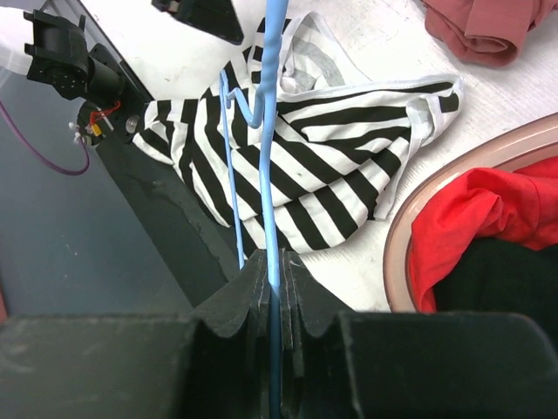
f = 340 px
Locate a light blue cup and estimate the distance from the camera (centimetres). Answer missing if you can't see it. missing
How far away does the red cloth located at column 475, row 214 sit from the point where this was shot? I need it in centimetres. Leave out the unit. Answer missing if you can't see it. 26.2
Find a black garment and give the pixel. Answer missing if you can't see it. column 510, row 284
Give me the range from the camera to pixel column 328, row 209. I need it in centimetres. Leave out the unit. 37.6
